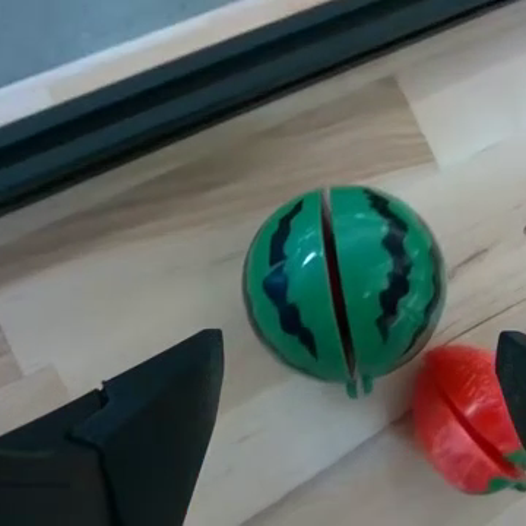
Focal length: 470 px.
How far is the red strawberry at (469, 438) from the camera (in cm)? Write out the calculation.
Actual span ≈ 4.9 cm
Opposite edges: (439, 347), (487, 493)
Span in pixels = √((487 - 439)² + (493 - 347)²) = 154 px
Distance from the camera = focal length · actual span / span in pixels = 470 · 4.9 / 154 = 15.0 cm
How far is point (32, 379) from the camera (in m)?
0.161
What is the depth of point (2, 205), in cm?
16.0
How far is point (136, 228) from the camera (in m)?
0.171
